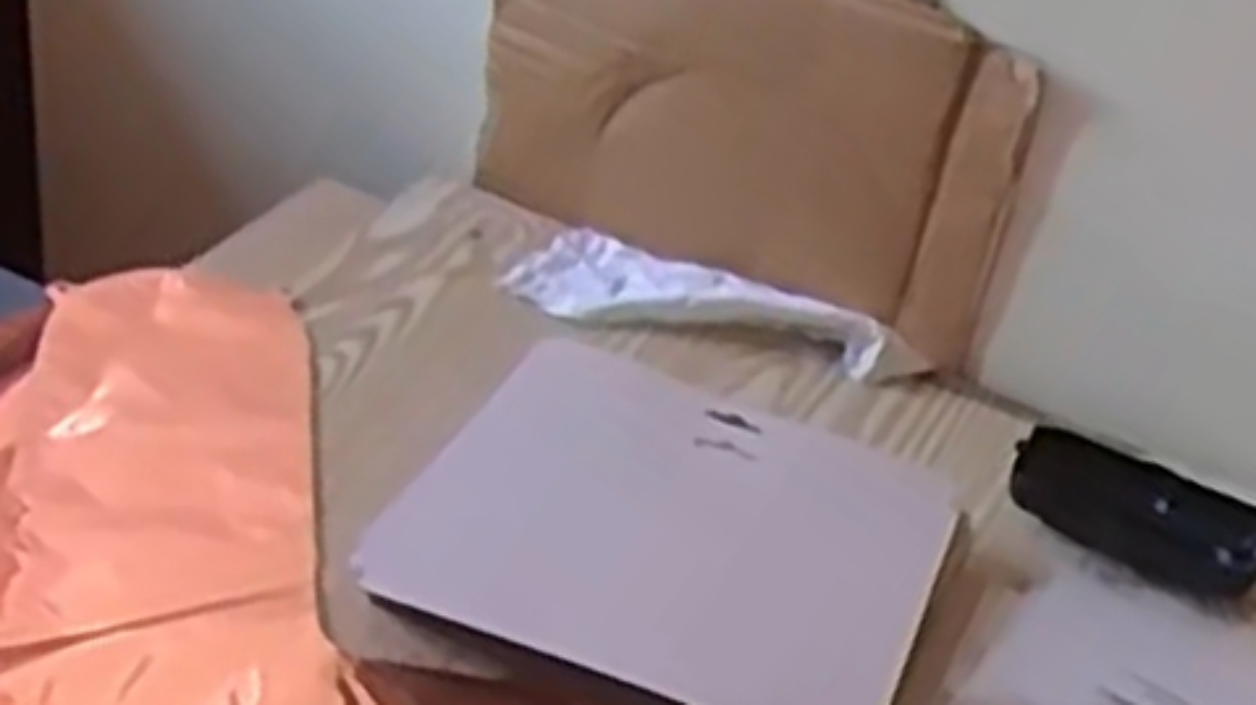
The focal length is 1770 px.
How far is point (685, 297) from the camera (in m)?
0.861
